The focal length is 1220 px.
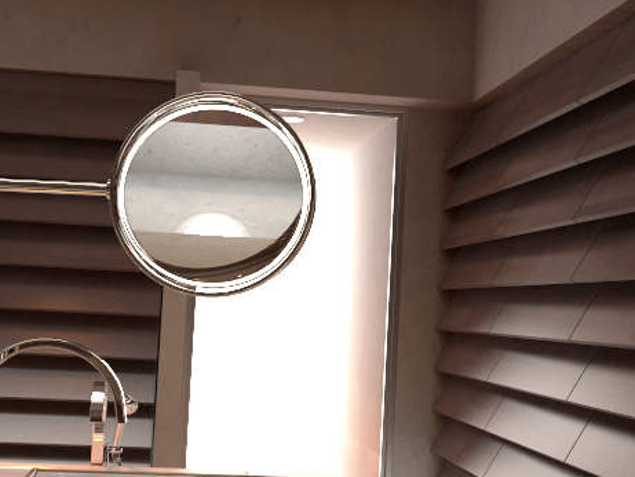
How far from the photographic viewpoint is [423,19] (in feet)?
18.4

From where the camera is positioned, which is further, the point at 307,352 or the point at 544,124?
the point at 307,352

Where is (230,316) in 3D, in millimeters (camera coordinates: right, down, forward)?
(-404, 362, 5704)

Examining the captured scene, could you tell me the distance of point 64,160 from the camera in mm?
5337

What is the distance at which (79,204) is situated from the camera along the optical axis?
5.34m

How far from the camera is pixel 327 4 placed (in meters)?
5.55

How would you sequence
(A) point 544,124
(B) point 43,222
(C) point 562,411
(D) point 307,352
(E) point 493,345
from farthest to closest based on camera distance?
1. (D) point 307,352
2. (B) point 43,222
3. (E) point 493,345
4. (A) point 544,124
5. (C) point 562,411

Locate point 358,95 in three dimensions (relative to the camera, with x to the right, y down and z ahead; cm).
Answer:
(19, -65, 559)

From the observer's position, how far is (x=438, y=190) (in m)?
5.83

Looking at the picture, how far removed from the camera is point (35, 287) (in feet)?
17.4

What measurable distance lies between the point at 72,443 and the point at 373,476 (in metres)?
1.43

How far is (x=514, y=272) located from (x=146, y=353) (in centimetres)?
169

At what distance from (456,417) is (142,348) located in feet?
4.55

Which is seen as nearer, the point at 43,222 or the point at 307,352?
the point at 43,222

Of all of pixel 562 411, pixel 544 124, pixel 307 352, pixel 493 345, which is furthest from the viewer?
pixel 307 352

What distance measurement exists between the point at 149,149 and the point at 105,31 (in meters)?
4.50

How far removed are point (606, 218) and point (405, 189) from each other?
1996 millimetres

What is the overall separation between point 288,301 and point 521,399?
1496 mm

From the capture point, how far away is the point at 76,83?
17.9ft

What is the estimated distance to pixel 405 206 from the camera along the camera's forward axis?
5.80m

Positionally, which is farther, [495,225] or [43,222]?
[43,222]

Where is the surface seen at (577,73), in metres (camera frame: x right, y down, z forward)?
(0.89, -0.56, 4.14)

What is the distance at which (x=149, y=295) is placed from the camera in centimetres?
535
